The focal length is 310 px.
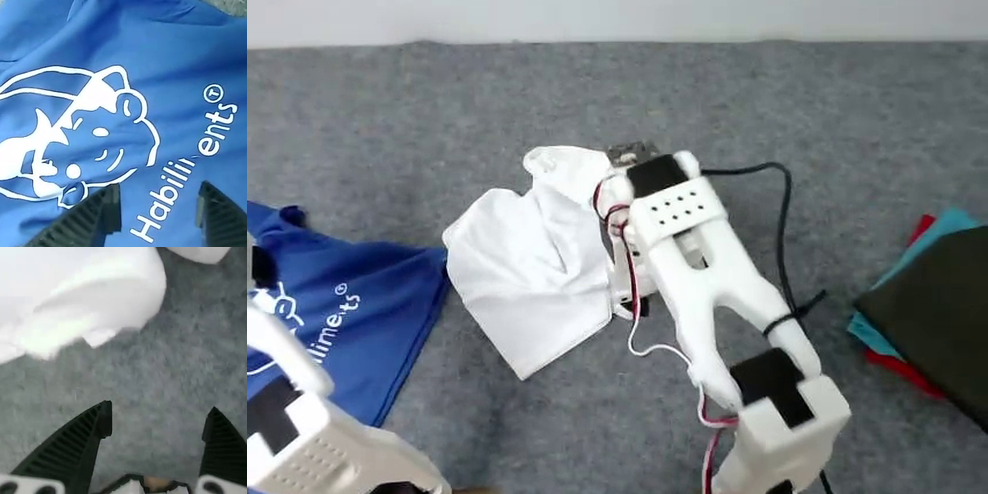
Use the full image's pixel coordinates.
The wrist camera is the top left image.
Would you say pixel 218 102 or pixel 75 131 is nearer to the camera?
pixel 218 102

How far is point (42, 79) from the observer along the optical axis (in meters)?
0.218

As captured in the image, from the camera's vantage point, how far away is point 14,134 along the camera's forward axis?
0.722 ft

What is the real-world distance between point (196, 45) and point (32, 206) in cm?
16.4

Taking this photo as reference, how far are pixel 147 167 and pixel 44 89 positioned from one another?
3.59 inches

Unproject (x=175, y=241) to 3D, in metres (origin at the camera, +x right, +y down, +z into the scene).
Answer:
(0.040, 0.090, 0.233)

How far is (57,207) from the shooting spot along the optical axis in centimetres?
23.2

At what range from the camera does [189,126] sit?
0.696 ft

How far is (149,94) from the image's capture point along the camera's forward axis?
0.215m

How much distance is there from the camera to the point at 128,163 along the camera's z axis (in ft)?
0.704

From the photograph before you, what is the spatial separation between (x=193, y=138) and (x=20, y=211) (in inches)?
5.41

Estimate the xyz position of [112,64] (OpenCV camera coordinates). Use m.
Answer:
(-0.007, -0.040, 0.216)

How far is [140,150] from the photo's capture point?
8.54 inches

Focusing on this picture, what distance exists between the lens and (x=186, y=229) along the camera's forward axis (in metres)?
0.230

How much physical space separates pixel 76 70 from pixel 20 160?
73 millimetres
